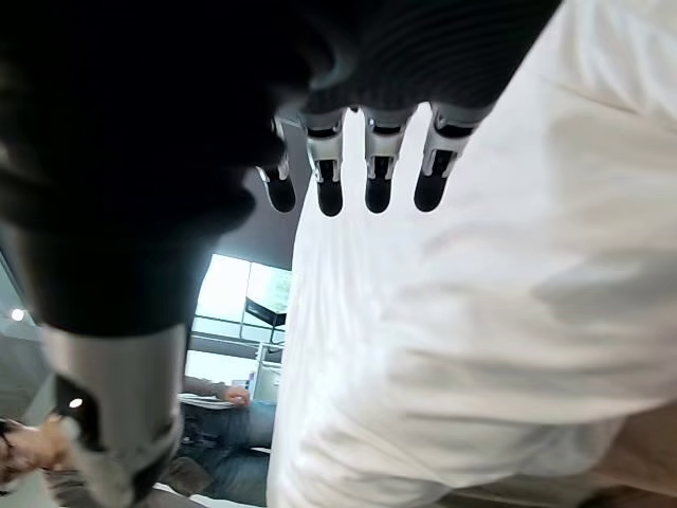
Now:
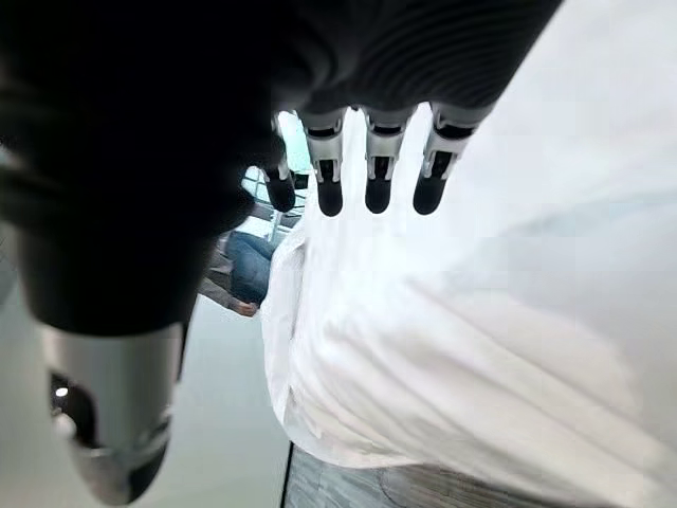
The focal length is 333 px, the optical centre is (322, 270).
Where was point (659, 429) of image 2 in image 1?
[394, 431]
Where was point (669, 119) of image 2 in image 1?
[381, 315]
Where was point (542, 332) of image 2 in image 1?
[363, 402]
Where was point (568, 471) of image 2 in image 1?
[395, 469]
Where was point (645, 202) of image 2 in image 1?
[376, 346]
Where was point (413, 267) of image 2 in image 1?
[332, 378]
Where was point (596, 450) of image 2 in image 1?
[393, 451]
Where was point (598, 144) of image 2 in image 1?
[372, 321]
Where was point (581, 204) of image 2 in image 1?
[368, 346]
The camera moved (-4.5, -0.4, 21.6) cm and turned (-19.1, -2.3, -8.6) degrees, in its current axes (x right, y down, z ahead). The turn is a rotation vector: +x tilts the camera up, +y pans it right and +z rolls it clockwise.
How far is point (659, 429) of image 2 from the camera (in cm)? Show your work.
Match in image 1: (394, 431)
Lens distortion: small
Without the rotation = (394, 431) rotated by (19.1, 2.3, 8.6) degrees = (386, 319)
Shift in x = 386 - 659 = -273 px
Pixels from centre = 386 - 322 = 64 px
Depth = (focal length · move right - pixels from centre · move ahead) / shift = (333 · (-4.5) - 64 · 21.6) / (-273) = (-1498.5 - 1382.4) / (-273) = -2880.9 / (-273) = 10.6 cm
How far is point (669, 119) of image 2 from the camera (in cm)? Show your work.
Match in image 1: (381, 315)
Lens distortion: small
Without the rotation = (381, 315) rotated by (19.1, 2.3, 8.6) degrees = (396, 213)
Shift in x = 396 - 669 = -273 px
Pixels from centre = 396 - 322 = 74 px
Depth = (focal length · move right - pixels from centre · move ahead) / shift = (333 · (-4.5) - 74 · 21.6) / (-273) = (-1498.5 - 1598.4) / (-273) = -3096.9 / (-273) = 11.3 cm
